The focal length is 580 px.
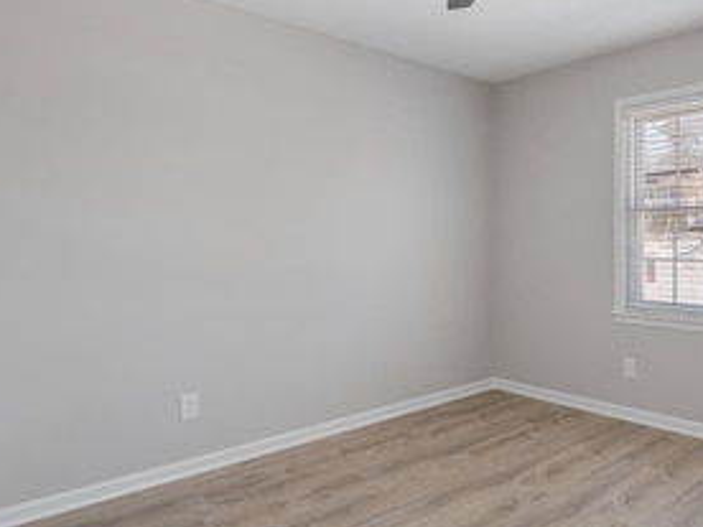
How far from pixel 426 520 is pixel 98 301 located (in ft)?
6.20

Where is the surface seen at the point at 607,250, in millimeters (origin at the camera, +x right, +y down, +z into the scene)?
(1861, -93, 3844)

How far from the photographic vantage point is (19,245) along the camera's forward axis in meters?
3.04

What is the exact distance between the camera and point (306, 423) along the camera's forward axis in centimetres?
384

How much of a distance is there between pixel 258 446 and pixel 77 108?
202cm

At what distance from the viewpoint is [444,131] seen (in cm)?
440

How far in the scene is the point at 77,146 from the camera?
312 centimetres

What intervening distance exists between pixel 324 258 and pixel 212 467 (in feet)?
4.35

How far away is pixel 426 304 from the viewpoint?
14.4 feet

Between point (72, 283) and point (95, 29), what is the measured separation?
1.23 meters

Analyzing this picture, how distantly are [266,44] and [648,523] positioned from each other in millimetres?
3247

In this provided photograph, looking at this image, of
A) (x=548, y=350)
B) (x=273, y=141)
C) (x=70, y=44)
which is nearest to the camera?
(x=70, y=44)

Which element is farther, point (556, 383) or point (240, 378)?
point (556, 383)

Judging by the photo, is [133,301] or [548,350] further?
[548,350]

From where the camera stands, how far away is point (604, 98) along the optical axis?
379cm

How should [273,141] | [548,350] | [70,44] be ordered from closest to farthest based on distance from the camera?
[70,44] → [273,141] → [548,350]

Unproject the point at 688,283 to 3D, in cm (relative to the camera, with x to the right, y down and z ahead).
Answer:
(222, 14, 339)

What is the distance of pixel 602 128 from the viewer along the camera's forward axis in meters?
3.82

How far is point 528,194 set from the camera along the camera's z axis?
4410 millimetres

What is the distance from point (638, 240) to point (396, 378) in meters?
1.97

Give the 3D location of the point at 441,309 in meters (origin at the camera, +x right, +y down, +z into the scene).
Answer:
(0.76, 0.34, 4.47)

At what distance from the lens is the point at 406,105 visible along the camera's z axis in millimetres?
4184

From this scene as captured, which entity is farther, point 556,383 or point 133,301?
point 556,383
